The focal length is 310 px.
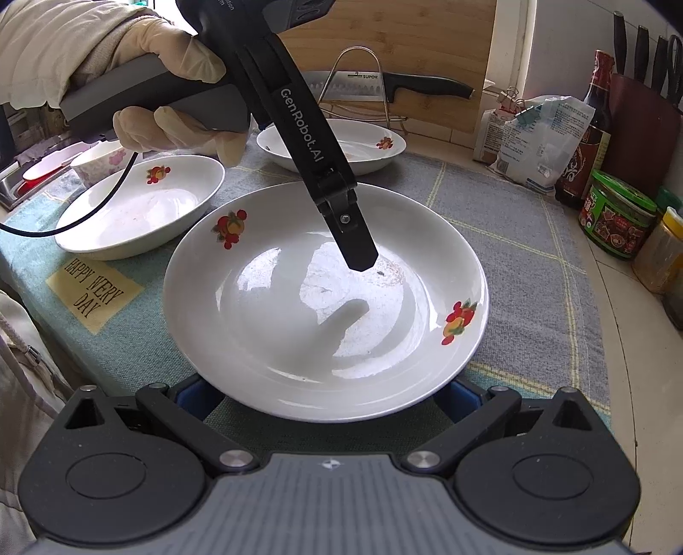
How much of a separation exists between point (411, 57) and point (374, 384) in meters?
0.459

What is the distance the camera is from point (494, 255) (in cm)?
24.8

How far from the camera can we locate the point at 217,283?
0.176 metres

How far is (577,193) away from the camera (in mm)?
333

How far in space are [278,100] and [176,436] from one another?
0.122m

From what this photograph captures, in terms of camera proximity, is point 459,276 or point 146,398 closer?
point 146,398

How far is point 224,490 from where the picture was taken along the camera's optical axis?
0.151ft

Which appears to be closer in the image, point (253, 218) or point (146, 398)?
point (146, 398)

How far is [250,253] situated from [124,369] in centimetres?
10.8

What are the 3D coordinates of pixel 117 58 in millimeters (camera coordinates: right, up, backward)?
(-110, 120, -102)

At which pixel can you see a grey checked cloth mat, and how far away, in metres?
[525,273], 0.233 metres

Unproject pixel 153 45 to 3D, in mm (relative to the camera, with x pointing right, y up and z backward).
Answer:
(-83, 115, -97)

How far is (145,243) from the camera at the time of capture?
0.209m

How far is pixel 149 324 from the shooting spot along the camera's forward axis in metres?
0.182

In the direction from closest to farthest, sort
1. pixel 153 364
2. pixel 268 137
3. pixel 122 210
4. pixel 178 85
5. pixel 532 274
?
pixel 178 85
pixel 153 364
pixel 532 274
pixel 122 210
pixel 268 137

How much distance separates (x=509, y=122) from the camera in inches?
13.61

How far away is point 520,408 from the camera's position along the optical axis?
77 millimetres

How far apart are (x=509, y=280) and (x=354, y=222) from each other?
154mm
